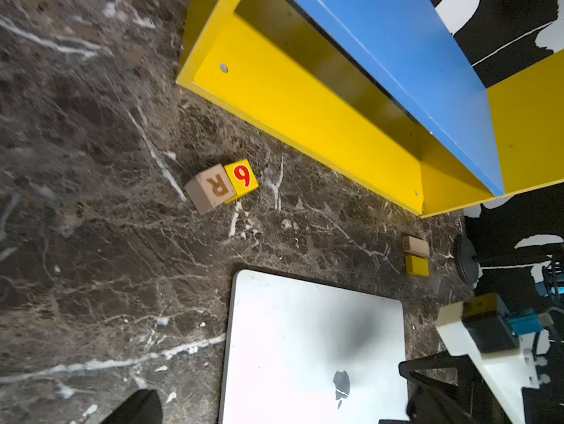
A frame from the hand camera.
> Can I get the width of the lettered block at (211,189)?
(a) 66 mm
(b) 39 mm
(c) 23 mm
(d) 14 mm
b
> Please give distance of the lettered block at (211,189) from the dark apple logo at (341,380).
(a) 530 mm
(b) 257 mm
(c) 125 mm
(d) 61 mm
b
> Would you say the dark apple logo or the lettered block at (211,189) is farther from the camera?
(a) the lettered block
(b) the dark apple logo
b
